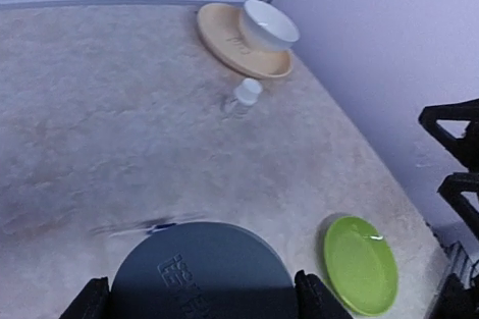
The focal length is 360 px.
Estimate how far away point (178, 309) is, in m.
0.082
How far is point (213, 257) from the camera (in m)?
0.088
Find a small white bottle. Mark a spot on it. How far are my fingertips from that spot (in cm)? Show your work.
Where the fingertips would meet: pixel (202, 294), depth ≈ 9.4 cm
Small white bottle: pixel (238, 103), depth ≈ 50.0 cm
Ahead = object depth - fingertip depth = 50.0 - 9.4 = 40.6 cm
Right of the fingertips ≈ 5.6 cm
Down from the fingertips ≈ -6.9 cm
Total distance = √(ahead² + right² + down²) = √(40.6² + 5.6² + (-6.9)²) = 41.6 cm
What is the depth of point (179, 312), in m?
0.082
